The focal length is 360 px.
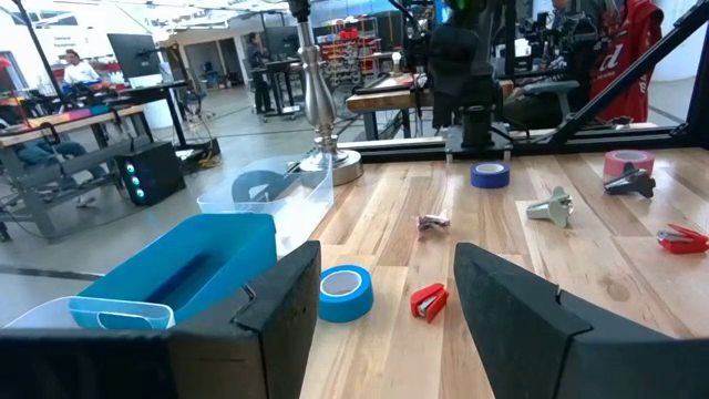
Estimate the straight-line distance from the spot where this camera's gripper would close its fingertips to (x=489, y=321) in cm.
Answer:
3.4

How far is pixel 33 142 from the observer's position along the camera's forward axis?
9.145 ft

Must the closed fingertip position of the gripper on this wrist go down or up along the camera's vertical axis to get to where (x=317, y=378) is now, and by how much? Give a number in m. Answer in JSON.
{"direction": "down", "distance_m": 0.128}

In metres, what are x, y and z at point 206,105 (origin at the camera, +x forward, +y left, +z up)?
(5.334, 2.249, 1.454)

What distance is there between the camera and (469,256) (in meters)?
0.095

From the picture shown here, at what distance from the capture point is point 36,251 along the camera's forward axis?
2827 mm

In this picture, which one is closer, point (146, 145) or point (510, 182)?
point (510, 182)

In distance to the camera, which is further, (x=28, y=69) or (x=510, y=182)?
(x=28, y=69)

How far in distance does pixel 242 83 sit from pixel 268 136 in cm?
107.6

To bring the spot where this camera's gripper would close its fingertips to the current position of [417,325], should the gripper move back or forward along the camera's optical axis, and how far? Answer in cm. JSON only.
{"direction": "forward", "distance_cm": 22.9}

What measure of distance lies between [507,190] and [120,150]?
149.10 inches

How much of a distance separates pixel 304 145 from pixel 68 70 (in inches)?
94.90

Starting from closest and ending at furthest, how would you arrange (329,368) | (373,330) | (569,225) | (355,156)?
(329,368) < (373,330) < (569,225) < (355,156)

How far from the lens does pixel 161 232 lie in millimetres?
2818

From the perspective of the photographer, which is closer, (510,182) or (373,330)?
(373,330)

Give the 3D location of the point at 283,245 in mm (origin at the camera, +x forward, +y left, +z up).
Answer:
(497, 103, -58)

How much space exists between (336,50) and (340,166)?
4146mm

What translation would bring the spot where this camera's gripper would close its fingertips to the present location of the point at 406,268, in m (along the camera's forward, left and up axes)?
(0.314, -0.047, -0.058)

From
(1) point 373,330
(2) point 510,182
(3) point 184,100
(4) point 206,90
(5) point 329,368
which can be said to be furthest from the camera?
(4) point 206,90

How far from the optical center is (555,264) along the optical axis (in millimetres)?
390

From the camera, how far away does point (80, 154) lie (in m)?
3.166

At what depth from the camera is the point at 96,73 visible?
3.472 metres

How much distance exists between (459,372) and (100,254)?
3.052m

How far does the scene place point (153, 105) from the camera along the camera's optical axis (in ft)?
13.073

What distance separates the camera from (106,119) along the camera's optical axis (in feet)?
10.582

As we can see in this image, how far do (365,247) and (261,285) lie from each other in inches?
15.99

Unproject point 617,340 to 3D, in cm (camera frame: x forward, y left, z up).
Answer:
(5.4, -4.0, -2.1)
